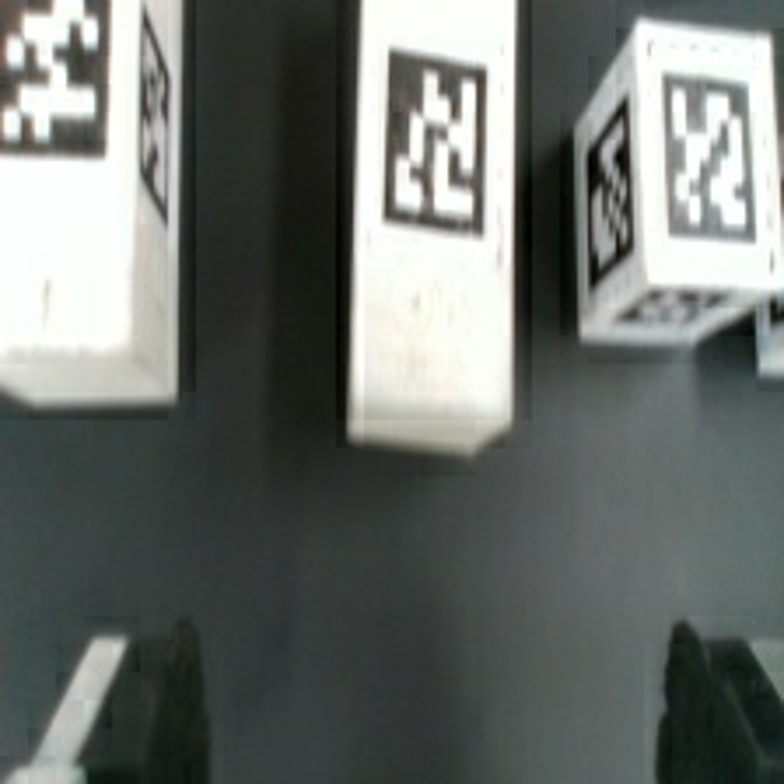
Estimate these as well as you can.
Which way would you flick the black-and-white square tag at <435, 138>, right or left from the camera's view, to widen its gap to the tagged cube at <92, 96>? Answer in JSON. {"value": "right"}
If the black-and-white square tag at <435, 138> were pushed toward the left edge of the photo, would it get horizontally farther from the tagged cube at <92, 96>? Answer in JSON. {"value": "no"}
